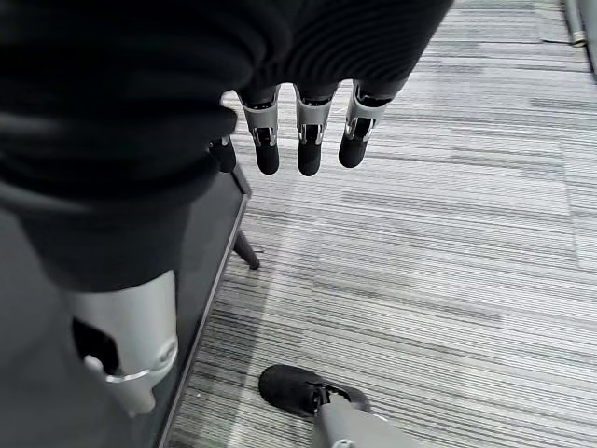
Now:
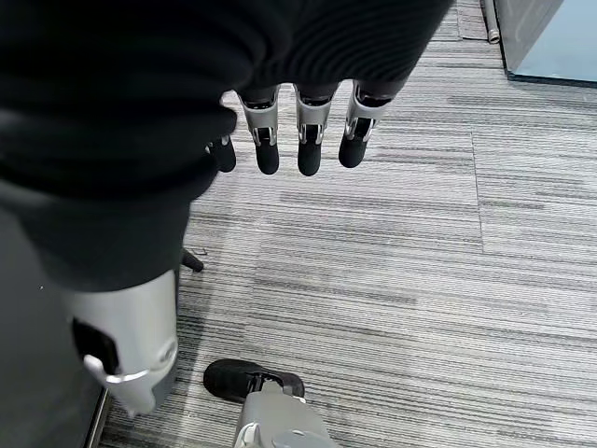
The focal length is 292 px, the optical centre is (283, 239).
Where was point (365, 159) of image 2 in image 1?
[435, 160]
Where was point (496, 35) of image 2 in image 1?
[581, 37]
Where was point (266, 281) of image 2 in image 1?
[326, 284]
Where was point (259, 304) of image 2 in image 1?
[319, 309]
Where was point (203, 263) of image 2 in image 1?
[260, 261]
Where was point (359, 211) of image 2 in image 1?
[432, 215]
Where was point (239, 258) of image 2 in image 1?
[297, 258]
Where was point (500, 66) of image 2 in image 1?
[587, 70]
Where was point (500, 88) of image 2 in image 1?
[588, 92]
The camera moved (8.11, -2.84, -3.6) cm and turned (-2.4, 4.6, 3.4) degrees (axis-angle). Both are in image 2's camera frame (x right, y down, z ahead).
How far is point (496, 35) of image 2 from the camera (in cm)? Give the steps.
Same point in image 1: (581, 37)
Lens distortion: too large to triangulate
Depth ≈ 75.9 cm
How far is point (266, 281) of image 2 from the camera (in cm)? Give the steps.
Same point in image 1: (326, 284)
Lens distortion: small
Corrected for the turn = (326, 284) rotated by (2.4, -4.6, -3.4) degrees = (304, 269)
Disparity in x = 304 − 266 = 38 px
Pixels from centre = 304 − 283 = 21 px
Depth = (focal length × move right − pixels from centre × move ahead) / disparity = (292 × 8.11 − 21 × (-3.6)) / 38 = (2368.12 − (-75.6)) / 38 = 2443.72 / 38 = 64.3 cm
